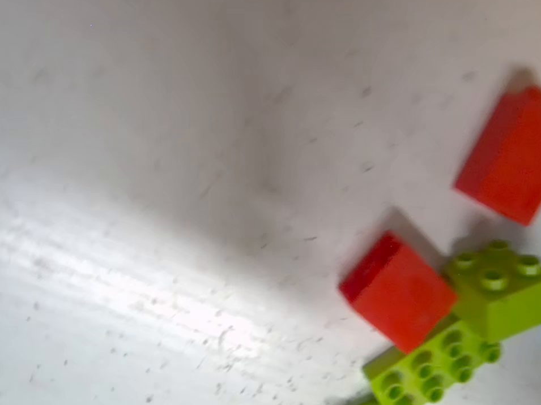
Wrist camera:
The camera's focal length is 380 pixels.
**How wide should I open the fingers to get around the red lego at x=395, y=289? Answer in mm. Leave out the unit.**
41

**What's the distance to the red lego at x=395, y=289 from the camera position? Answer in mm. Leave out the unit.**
148

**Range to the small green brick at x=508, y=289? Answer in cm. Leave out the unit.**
14.4

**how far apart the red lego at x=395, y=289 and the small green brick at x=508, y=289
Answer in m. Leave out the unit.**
0.042

